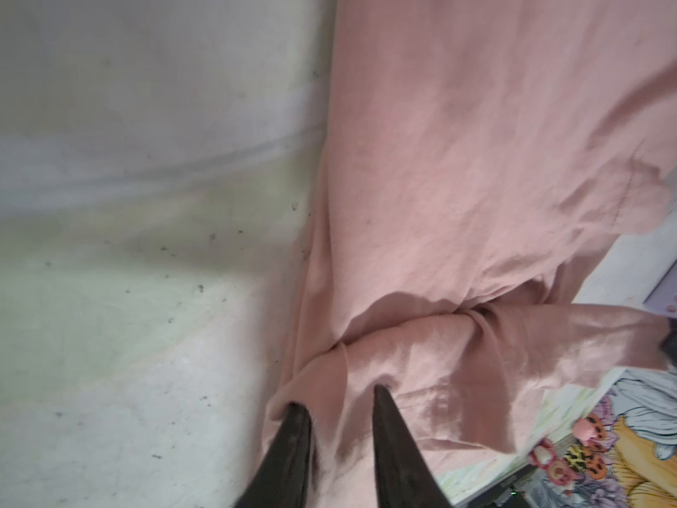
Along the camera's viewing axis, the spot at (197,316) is 10 cm out.
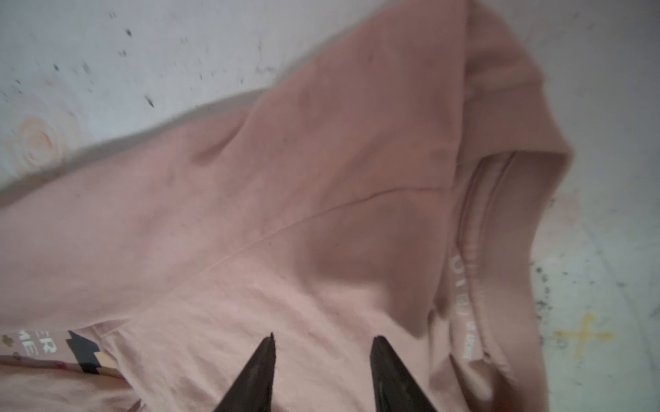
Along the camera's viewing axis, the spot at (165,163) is 13 cm out.
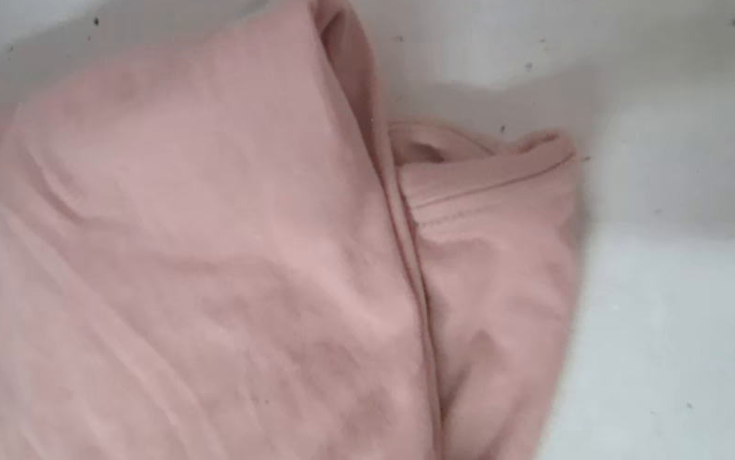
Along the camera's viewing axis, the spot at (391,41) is 18 cm out.
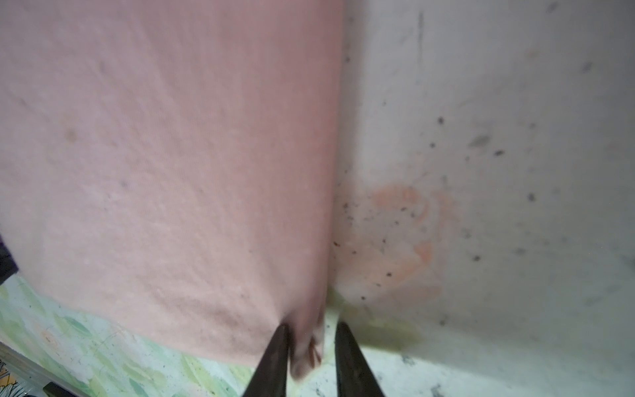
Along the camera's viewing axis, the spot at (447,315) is 8 cm out.
